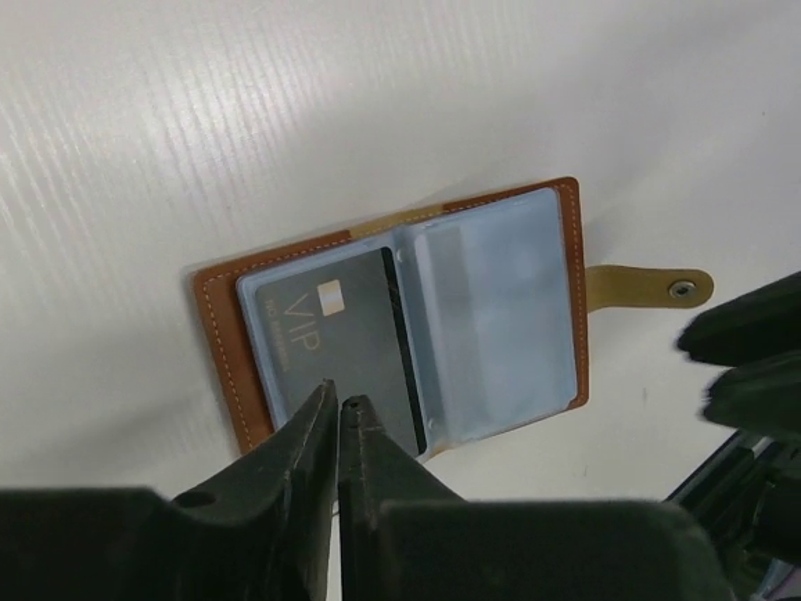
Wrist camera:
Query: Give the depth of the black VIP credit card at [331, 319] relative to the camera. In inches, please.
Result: 7.4 inches
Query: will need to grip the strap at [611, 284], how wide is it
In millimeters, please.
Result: 17 millimeters
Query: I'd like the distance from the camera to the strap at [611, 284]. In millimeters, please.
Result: 248 millimeters
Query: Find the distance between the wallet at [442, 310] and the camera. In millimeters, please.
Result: 213 millimeters
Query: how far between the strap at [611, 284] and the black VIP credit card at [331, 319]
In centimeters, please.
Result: 14.0 centimeters
